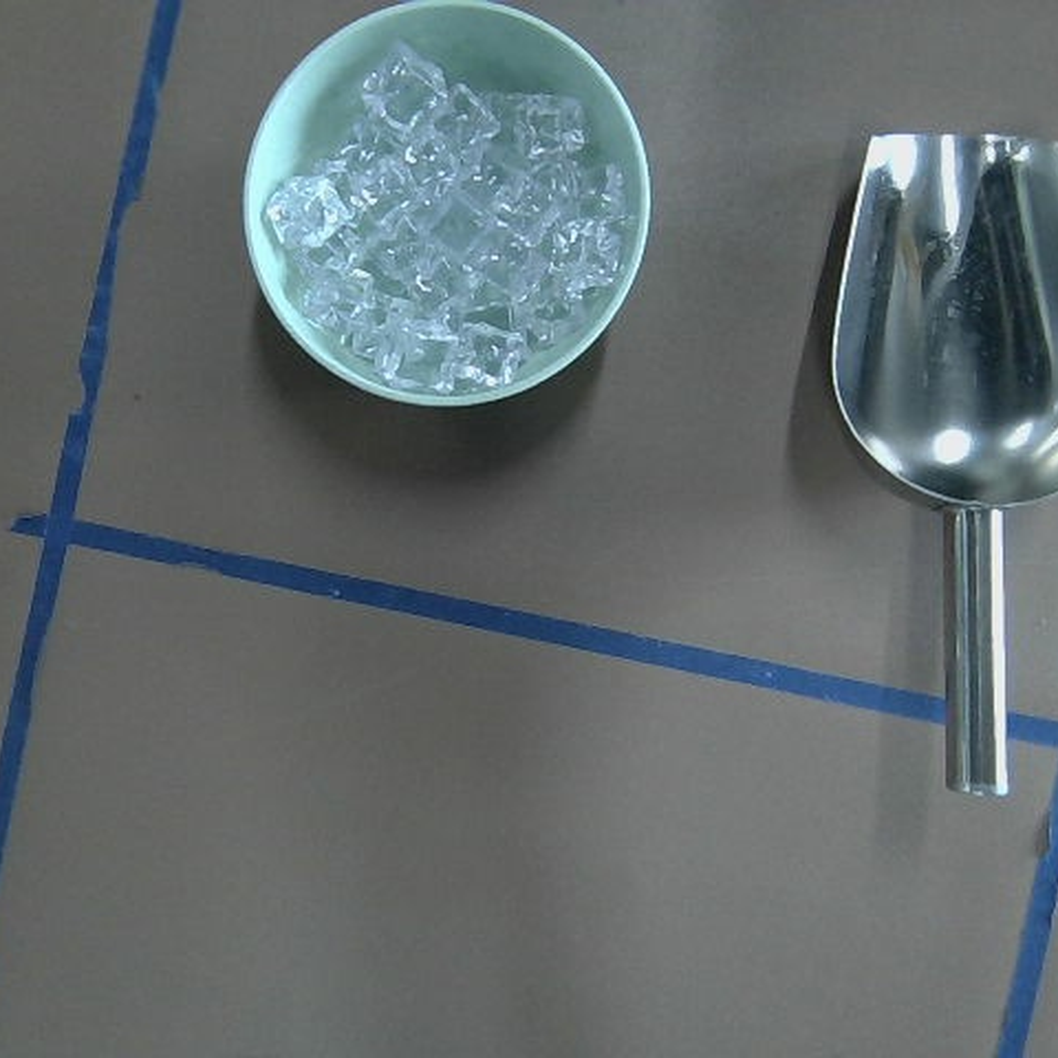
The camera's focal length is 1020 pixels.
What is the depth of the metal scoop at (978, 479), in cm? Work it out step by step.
Physical size ≈ 23.4 cm
Endpoints: (978, 137), (978, 792)
Size in pixels = 792 - 137 = 655 px
Distance from the camera = focal length · physical size / size in pixels = 1020 · 23.4 / 655 = 36.4 cm
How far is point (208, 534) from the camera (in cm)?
40.0
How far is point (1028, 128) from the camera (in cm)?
38.6
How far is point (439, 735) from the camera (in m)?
0.40
